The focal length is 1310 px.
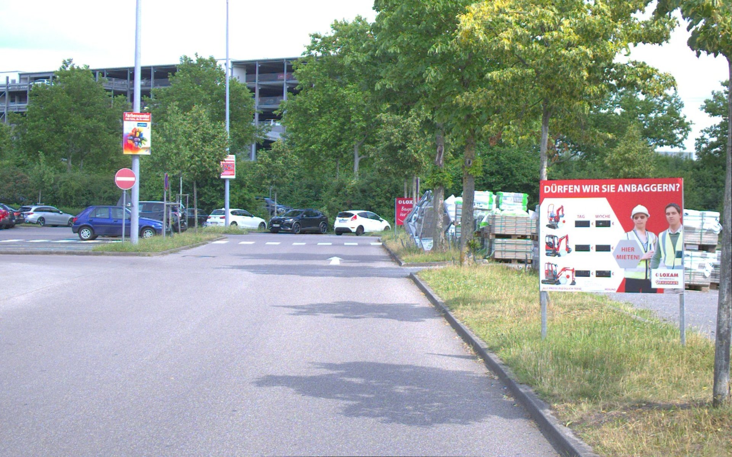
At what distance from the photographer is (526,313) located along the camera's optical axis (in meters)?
16.0

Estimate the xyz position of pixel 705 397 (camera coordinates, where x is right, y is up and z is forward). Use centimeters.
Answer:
(245, -124, 938)

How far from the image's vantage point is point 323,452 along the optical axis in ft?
26.5

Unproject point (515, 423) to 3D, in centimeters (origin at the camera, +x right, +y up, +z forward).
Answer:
(106, -139, 912)

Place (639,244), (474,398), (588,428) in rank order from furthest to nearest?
(639,244)
(474,398)
(588,428)

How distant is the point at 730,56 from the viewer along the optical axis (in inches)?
290

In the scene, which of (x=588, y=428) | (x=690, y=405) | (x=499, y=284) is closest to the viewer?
(x=588, y=428)

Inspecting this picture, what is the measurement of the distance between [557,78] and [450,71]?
9225 millimetres

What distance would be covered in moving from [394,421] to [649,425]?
2021 mm

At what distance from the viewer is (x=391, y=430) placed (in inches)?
345

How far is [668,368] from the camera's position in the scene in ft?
34.6

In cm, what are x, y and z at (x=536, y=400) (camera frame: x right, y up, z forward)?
(129, -130, 970)

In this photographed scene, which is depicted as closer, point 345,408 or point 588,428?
point 588,428

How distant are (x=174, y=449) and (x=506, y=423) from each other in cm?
251

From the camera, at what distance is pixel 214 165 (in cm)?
5360

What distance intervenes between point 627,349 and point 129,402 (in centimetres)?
424

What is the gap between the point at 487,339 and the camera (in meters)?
13.9

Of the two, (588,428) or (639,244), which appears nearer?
(588,428)

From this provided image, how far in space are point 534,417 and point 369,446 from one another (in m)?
1.62

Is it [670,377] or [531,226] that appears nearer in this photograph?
[670,377]

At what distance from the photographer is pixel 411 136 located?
45.6 metres

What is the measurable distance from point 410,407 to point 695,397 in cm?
209

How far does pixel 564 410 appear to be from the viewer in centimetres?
907
